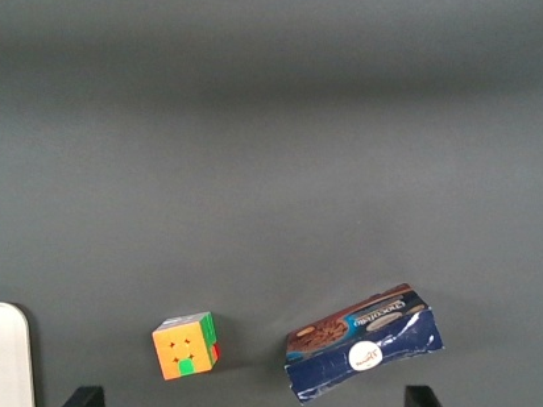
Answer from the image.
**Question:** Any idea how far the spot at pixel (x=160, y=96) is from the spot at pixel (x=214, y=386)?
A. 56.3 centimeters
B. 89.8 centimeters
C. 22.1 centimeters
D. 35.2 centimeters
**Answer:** D

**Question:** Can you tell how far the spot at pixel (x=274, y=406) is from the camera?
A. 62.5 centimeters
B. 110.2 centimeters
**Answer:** A

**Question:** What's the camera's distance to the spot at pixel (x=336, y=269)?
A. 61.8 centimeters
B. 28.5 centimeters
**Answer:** A

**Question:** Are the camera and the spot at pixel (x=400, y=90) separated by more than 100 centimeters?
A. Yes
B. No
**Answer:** B

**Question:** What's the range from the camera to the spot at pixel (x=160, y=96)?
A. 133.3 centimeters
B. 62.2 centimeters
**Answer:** B

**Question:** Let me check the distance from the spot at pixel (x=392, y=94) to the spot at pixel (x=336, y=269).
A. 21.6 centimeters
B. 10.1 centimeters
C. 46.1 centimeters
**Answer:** A

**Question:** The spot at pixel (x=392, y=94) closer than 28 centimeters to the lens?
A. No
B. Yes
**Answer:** A

